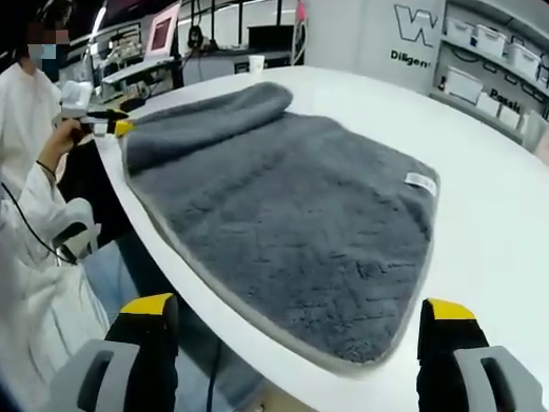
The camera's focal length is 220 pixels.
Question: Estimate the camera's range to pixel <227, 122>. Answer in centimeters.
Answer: Its depth is about 37.2 cm.

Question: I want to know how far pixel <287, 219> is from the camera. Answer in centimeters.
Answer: It's 21.2 cm away.

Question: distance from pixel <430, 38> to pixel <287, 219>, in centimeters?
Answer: approx 283.7 cm

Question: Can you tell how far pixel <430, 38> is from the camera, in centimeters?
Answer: The depth is 147.1 cm.

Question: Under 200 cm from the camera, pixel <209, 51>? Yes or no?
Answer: no

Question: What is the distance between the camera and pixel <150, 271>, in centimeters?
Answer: Approximately 33.8 cm.

